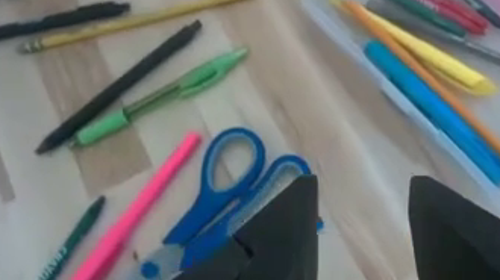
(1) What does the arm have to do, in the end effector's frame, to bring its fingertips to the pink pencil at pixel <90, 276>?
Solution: It's 15.2 centimeters left, 14.7 centimeters down and 15.2 centimeters forward.
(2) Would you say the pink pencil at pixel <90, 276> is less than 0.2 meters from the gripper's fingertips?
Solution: no
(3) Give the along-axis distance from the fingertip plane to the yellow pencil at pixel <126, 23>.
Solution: The yellow pencil at pixel <126, 23>: 27.4 centimeters.
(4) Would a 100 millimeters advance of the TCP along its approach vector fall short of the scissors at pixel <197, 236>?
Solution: yes
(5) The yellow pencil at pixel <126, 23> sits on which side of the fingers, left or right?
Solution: The answer is left.
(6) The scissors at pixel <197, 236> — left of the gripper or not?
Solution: yes
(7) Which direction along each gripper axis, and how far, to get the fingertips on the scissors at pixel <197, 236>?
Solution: The hand-frame displacement from the fingertips to the scissors at pixel <197, 236> is 8.7 centimeters left, 12.9 centimeters down and 16.8 centimeters forward.
